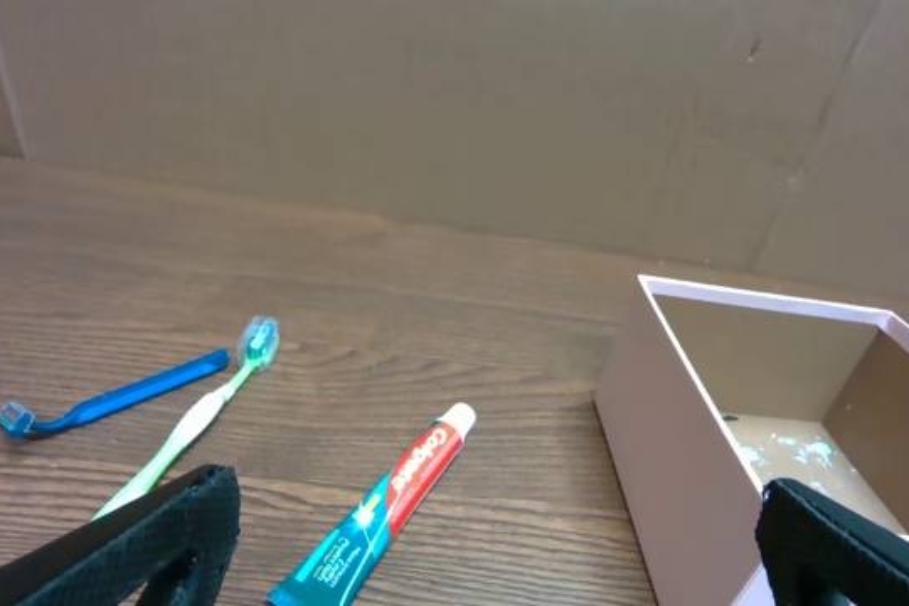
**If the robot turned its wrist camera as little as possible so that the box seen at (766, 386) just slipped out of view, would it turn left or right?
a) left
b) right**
a

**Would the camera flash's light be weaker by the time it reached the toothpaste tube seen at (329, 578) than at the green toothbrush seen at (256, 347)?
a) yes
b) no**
b

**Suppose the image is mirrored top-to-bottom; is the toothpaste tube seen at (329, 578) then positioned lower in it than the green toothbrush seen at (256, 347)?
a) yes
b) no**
b

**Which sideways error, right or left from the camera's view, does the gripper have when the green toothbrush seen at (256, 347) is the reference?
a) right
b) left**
a

